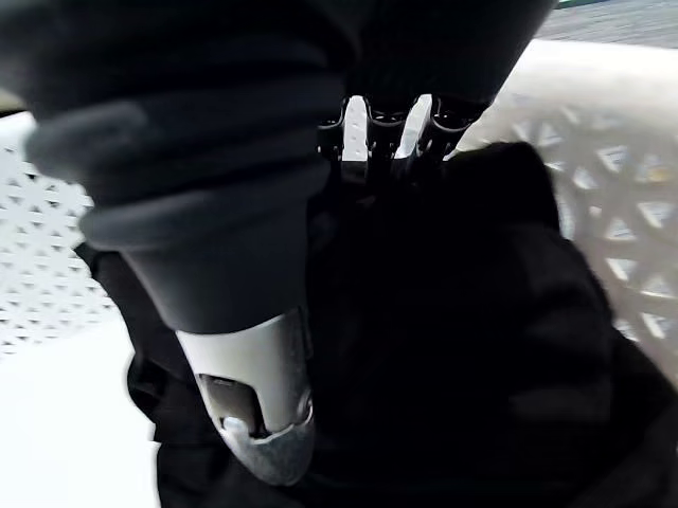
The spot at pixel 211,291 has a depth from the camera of 5.7 cm.
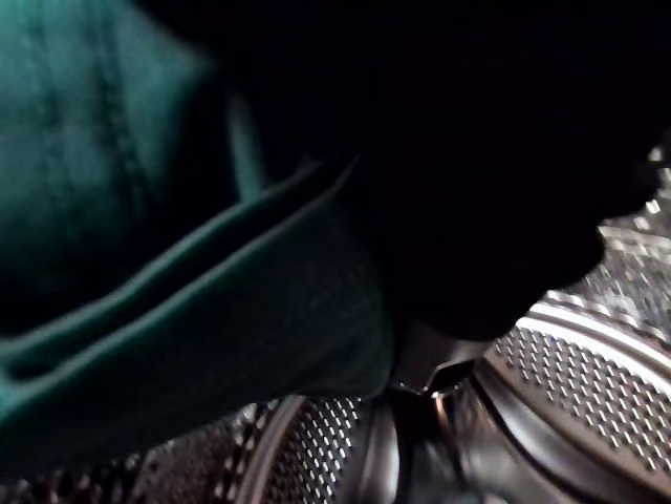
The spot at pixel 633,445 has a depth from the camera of 32.2 cm.
